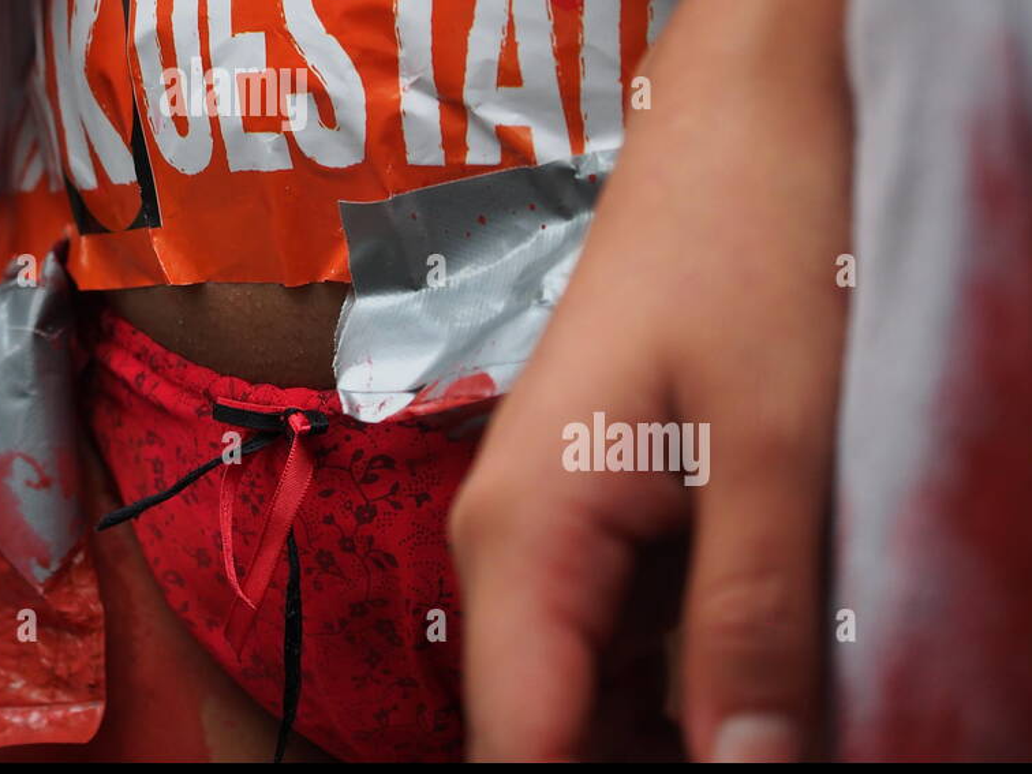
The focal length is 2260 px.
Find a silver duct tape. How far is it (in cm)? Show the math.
Location: (15, 421)
Edge pixels: (8, 283), (33, 584)
Span in pixels = √((33 - 8)² + (584 - 283)²) = 302 px
Actual span ≈ 11.5 cm
Depth = focal length · actual span / span in pixels = 2260 · 11.5 / 302 = 86.1 cm
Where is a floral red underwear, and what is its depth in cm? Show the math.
Location: (294, 541)
Edge pixels: (98, 320), (462, 746)
Span in pixels = √((462 - 98)² + (746 - 320)²) = 560 px
Actual span ≈ 19.0 cm
Depth = focal length · actual span / span in pixels = 2260 · 19.0 / 560 = 76.7 cm
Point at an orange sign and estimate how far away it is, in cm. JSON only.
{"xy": [314, 7], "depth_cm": 72.7}
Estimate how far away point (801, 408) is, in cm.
50.2
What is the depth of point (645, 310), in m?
0.527
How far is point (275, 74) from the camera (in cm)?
73.5
